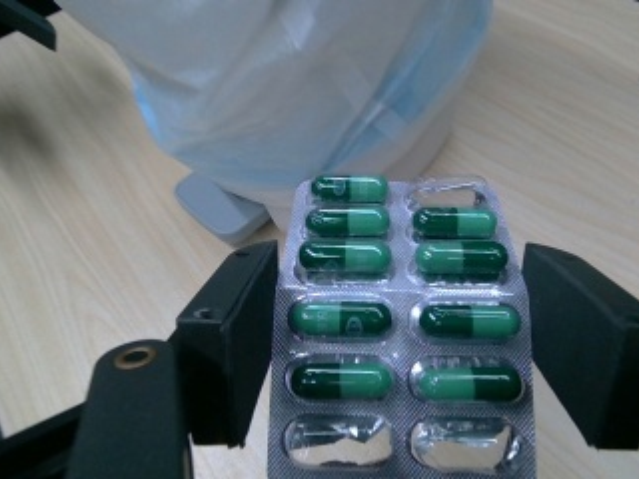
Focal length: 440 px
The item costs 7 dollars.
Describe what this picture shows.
A black gripper holds a silver blister pack of green capsules, some of its pockets empty, in front of a white bin with a plastic liner on a light wood-look floor.
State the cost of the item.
The item costs 7 dollars.
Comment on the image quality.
Slightly soft and grainy, but clear enough
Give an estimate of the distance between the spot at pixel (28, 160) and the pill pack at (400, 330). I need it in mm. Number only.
423
